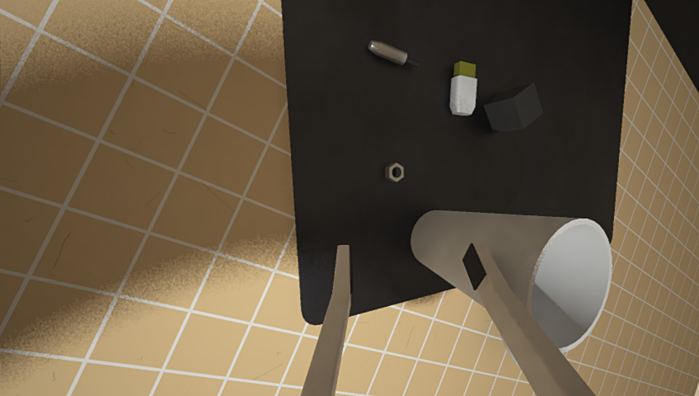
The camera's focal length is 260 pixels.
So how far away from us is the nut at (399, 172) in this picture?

20.7cm

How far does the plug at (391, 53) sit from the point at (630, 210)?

41.8cm

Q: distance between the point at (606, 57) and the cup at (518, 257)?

33.5cm

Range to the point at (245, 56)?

16.4cm

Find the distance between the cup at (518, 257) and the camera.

12.9cm

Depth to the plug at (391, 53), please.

18.9cm

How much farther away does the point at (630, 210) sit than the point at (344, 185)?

16.7cm

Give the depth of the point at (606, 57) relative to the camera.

30.2cm

